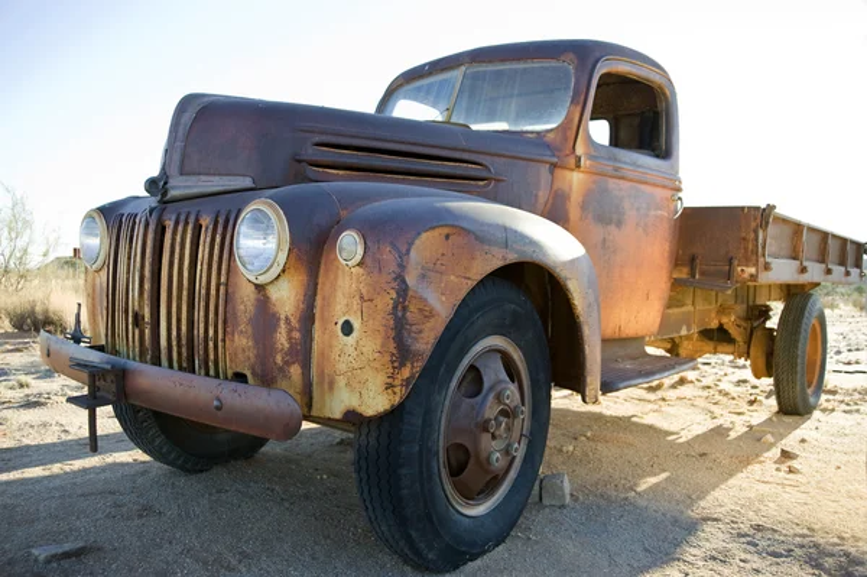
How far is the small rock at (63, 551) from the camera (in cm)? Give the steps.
Edge pixels: (32, 556), (89, 546)
True size ~ 19.5 cm
Apparent size = sqrt((89 - 32)**2 + (556 - 546)**2) = 58 px
Focal length ~ 740 px
Distance = focal length * true size / apparent size = 740 * 19.5 / 58 = 248.8 cm
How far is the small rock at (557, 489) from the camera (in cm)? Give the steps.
Edge pixels: (556, 472), (556, 506)
True size ~ 14.9 cm
Apparent size = 506 - 472 = 34 px
Distance = focal length * true size / apparent size = 740 * 14.9 / 34 = 324.3 cm
